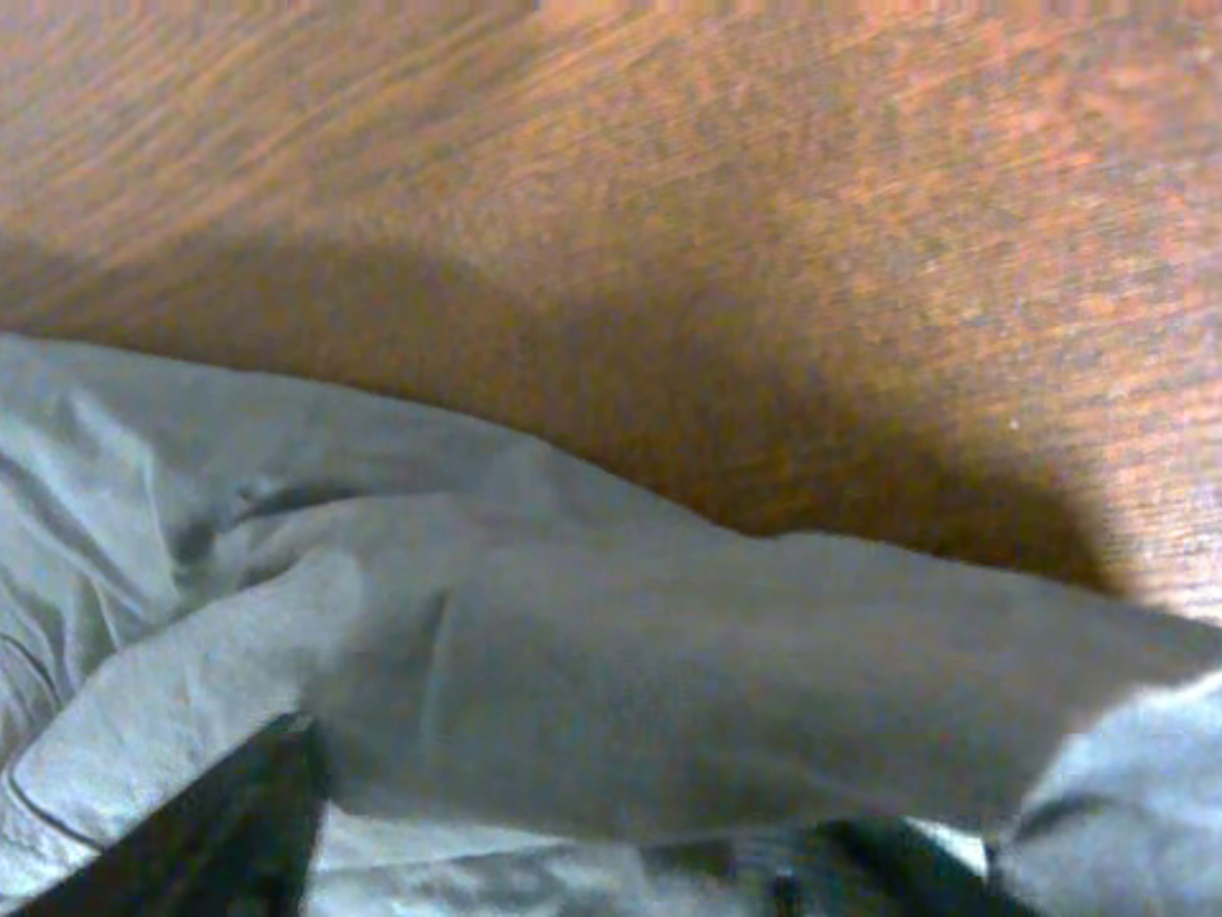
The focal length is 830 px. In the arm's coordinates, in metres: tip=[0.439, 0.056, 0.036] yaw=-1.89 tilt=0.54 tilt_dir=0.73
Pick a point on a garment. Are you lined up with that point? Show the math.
Garment: at (82, 551)
Spot straight below the gripper: (522, 759)
Gap right in the picture ≈ -0.115 m
Gap up in the picture ≈ 0.002 m
Picture right, in the arm's axes = (cos(yaw), sin(yaw)) = (cos(-1.89), sin(-1.89)) = (-0.314, -0.949)
Picture up, in the arm's axes = (-sin(yaw), cos(yaw)) = (0.949, -0.314)
Move = gap right × picture right + gap up × picture up = -0.115 × (-0.314, -0.949) + 0.002 × (0.949, -0.314) = (0.038, 0.109) m
Goal = tip + move = (0.439, 0.056) + (0.038, 0.109) = (0.477, 0.165) m
Length of the move = √(0.038² + 0.109²) = 0.115 m
Lined up (within 0.02 m)? 0.115 ≥ 0.02, so no
